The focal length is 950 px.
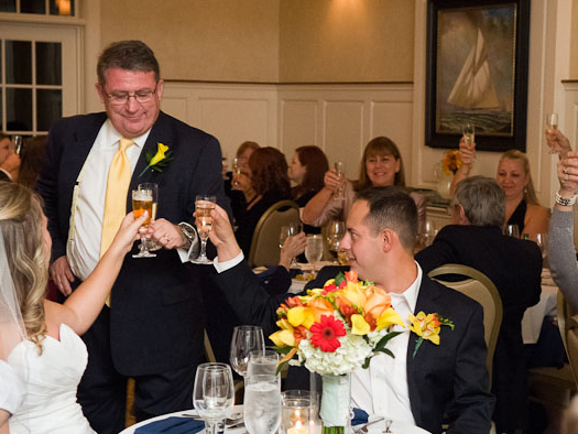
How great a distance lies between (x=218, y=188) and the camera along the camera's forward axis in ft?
11.3

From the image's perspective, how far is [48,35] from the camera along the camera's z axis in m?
9.89

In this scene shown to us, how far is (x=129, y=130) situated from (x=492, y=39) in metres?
5.03

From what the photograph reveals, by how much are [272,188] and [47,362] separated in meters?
4.13

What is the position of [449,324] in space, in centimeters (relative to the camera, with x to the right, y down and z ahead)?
(46, 31, 270)

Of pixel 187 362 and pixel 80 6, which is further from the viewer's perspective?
pixel 80 6

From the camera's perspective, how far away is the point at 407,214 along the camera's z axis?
125 inches

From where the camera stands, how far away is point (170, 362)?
11.1 feet

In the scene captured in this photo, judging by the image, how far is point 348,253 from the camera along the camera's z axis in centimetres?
320

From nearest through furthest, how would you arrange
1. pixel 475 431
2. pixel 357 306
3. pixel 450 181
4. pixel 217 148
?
1. pixel 357 306
2. pixel 475 431
3. pixel 217 148
4. pixel 450 181

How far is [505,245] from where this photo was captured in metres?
4.42

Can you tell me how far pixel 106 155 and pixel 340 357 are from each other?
1479mm

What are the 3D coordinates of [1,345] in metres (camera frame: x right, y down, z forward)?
(-0.71, 0.32, 2.39)

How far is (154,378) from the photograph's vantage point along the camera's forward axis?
3.41 meters

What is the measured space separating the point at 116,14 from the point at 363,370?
7815mm

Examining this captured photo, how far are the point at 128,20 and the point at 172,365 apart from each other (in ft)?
24.1

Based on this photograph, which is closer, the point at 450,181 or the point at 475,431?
the point at 475,431

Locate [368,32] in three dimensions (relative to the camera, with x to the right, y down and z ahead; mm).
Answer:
(795, -1848, 9546)

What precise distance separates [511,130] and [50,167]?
482 cm

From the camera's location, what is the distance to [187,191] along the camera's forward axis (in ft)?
11.1

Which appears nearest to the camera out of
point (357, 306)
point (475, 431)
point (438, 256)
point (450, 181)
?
point (357, 306)

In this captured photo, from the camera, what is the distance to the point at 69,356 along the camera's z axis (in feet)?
8.56

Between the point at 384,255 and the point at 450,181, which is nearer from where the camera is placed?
the point at 384,255
